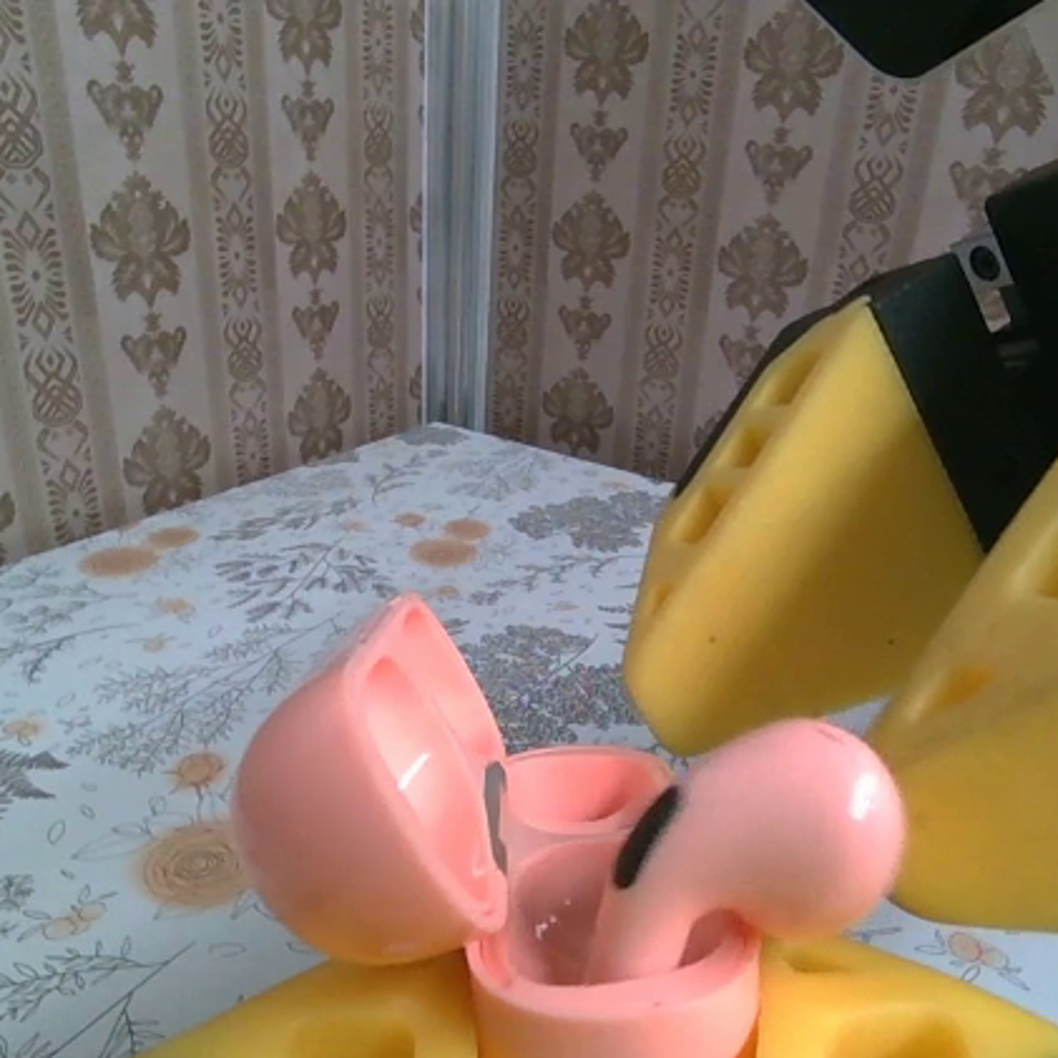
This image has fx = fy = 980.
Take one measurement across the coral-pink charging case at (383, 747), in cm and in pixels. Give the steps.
Physical size: about 2.0 cm
Endpoints: (317, 676), (504, 877)
Size in pixels = sqrt((504 - 317)^2 + (877 - 676)^2) = 275 px
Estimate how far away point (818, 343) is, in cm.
13.8
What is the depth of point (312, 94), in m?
0.652
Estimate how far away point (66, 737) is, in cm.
40.0
